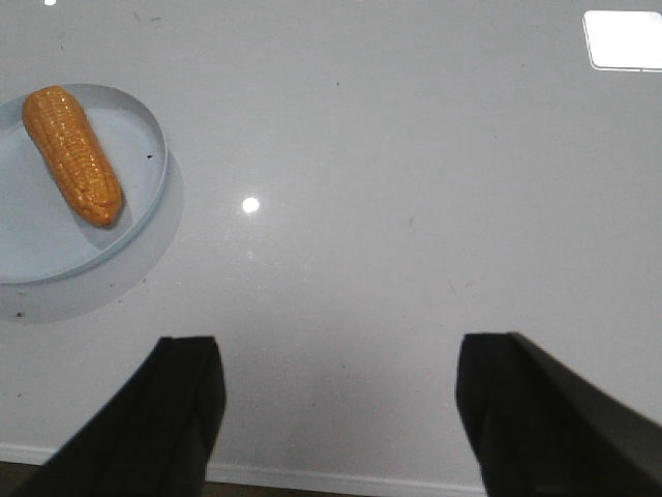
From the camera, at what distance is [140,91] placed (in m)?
0.458

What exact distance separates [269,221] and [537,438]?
0.321 meters

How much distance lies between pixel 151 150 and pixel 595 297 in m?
0.355

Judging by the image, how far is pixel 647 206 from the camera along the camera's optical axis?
37.9cm

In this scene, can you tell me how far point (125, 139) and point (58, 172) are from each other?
0.073 meters

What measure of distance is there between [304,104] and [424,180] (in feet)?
0.416

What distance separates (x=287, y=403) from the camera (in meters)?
0.326

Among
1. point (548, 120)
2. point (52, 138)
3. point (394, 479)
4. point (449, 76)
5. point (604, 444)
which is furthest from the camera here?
point (449, 76)

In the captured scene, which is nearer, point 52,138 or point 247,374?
point 247,374

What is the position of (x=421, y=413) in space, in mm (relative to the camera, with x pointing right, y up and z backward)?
(59, -110, -319)

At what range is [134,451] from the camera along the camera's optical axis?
0.077 metres

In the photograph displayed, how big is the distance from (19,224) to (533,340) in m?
0.385

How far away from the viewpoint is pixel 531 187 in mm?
390

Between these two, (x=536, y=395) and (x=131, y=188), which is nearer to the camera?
(x=536, y=395)

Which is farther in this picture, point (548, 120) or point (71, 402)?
point (548, 120)

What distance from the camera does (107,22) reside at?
1.651 feet

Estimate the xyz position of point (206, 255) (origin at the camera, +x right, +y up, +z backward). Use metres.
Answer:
(-0.090, -0.014, -0.377)

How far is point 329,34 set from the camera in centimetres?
48.0

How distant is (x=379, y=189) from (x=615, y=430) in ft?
1.079

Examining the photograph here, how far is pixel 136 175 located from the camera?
0.413m

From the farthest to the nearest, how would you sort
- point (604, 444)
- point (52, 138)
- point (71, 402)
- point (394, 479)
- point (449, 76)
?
point (449, 76) → point (52, 138) → point (71, 402) → point (394, 479) → point (604, 444)

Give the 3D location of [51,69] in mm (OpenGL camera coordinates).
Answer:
(-256, 154, -476)

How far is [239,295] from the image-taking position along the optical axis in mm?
361
